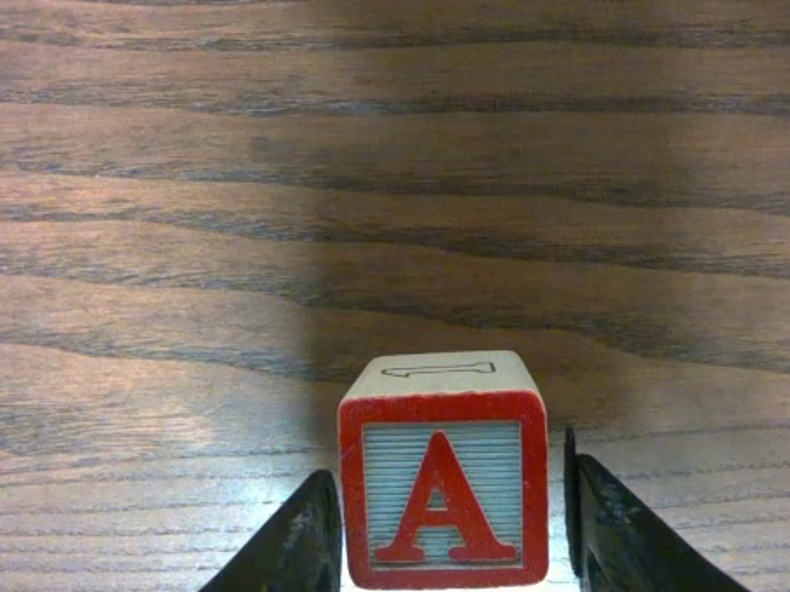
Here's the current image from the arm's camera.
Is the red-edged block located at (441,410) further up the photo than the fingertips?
Yes.
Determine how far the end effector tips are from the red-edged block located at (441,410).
26 millimeters.
